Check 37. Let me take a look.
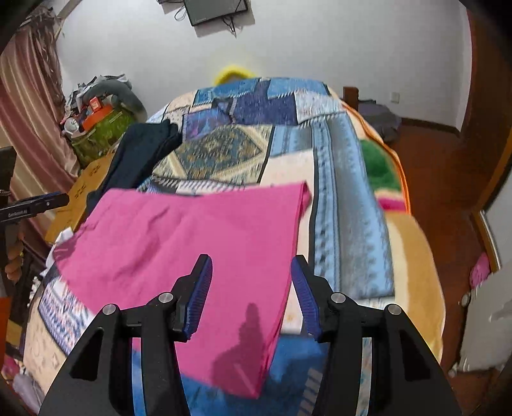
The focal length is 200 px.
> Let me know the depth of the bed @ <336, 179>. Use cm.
28.4 cm.
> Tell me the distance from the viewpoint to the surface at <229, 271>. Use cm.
20.3 cm.
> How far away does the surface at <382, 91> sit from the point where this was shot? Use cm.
106.2 cm.
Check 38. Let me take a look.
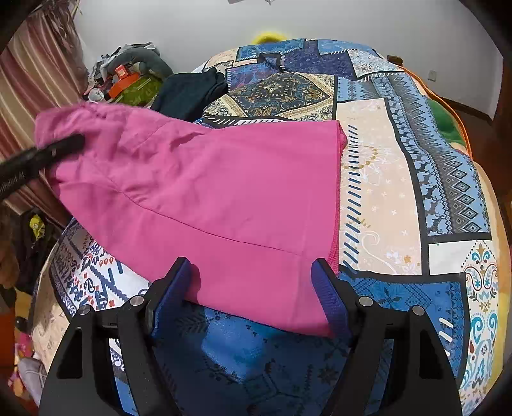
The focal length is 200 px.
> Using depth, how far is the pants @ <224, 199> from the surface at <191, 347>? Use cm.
10.8 cm.
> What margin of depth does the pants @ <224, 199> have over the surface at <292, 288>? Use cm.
4.4 cm.
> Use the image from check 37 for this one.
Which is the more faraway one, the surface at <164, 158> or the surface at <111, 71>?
The surface at <111, 71>.
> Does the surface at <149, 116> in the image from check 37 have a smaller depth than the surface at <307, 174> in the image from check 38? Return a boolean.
False
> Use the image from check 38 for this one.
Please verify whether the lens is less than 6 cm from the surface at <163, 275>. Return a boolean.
False
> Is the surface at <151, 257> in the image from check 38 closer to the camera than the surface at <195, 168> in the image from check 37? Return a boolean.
True
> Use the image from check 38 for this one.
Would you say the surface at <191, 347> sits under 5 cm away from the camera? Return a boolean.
False
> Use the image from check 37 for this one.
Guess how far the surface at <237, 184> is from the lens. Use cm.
35.0 cm.
